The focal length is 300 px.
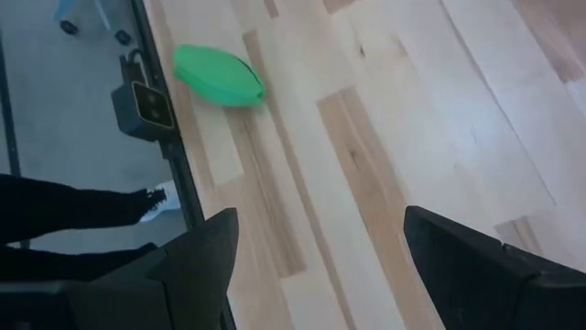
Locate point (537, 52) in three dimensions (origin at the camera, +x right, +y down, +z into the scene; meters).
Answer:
(0.190, -0.089, 0.229)

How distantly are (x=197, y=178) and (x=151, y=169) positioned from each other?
1196 mm

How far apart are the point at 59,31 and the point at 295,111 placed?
2.01 metres

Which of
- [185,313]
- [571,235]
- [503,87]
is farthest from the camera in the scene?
[503,87]

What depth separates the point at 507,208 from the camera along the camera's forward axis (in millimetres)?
221

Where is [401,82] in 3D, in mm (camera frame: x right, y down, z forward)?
(92, -73, 254)

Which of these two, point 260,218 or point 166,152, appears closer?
point 260,218

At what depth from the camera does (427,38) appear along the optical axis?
0.25 metres

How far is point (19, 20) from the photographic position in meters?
1.74

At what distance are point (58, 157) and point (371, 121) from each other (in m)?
1.80

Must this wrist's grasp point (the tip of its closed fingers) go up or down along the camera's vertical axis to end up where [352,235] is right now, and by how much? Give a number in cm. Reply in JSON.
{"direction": "down", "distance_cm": 3.9}

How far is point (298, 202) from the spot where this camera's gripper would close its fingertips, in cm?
15.8

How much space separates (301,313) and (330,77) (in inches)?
8.26

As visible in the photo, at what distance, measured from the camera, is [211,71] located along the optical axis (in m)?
0.26

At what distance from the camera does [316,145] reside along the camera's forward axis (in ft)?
0.88

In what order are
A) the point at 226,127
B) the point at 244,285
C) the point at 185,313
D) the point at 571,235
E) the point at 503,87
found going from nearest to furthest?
the point at 185,313 < the point at 571,235 < the point at 503,87 < the point at 244,285 < the point at 226,127

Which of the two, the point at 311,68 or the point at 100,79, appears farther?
the point at 100,79

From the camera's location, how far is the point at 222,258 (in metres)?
0.09

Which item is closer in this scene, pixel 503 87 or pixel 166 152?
pixel 503 87

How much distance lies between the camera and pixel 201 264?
7.4cm

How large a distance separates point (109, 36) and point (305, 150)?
172.3 centimetres

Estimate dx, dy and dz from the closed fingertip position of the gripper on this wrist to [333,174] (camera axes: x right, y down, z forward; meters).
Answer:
(0.024, -0.012, 0.152)

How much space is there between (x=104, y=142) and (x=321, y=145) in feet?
5.00

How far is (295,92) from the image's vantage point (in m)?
0.28

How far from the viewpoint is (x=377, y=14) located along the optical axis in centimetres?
26.8

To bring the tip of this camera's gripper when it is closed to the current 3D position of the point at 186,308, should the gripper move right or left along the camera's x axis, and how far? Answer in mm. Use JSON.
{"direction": "left", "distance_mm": 35}

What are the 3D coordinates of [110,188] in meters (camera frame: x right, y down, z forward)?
(-0.876, 0.102, 1.406)
